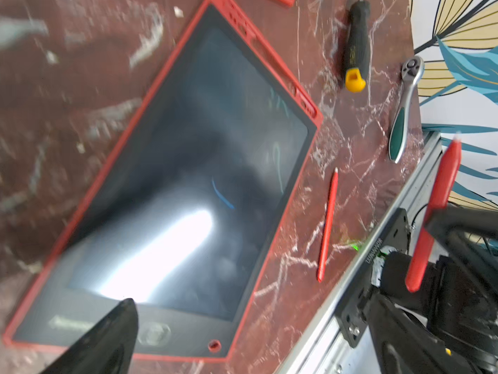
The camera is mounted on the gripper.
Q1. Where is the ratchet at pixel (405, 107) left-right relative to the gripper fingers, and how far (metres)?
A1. Estimate: 0.22 m right.

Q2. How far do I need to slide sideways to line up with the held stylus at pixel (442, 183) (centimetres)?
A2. 12 cm right to line up with the held stylus at pixel (442, 183).

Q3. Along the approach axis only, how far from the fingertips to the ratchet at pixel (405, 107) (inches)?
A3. Something like 11 in.

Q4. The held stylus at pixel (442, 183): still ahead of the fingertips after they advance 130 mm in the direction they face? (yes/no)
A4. no

